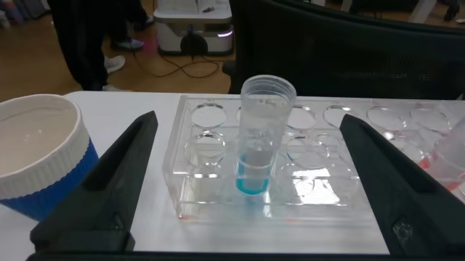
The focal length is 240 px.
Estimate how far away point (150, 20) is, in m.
2.188
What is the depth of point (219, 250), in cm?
18.2
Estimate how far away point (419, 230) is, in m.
0.075
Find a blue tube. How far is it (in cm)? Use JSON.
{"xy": [263, 138], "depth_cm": 13.9}
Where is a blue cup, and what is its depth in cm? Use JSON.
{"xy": [36, 163], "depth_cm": 12.9}
